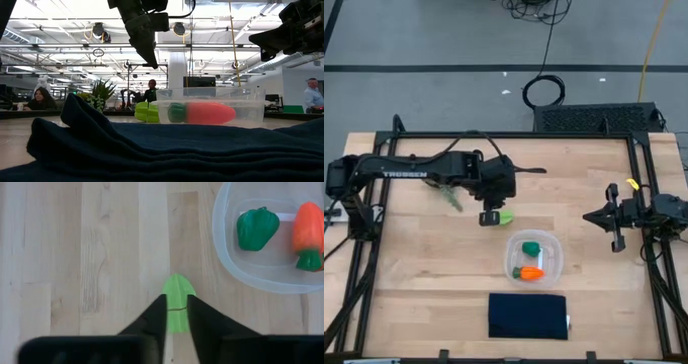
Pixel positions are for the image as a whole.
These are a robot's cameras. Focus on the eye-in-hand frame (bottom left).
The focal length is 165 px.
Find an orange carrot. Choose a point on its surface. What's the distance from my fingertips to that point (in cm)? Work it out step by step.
Where the fingertips would meet: at (178, 303), depth ~ 11.0 cm
Orange carrot: at (308, 230), depth ~ 20.9 cm
Ahead = object depth - fingertip depth = 20.9 - 11.0 = 9.9 cm
Right of the fingertips ~ 17.8 cm
Down from the fingertips ~ -7.6 cm
Distance = sqrt(ahead**2 + right**2 + down**2) = sqrt(9.9**2 + 17.8**2 + (-7.6)**2) = 21.7 cm
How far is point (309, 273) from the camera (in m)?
0.236
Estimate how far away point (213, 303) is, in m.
0.241
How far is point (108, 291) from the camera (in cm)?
25.0
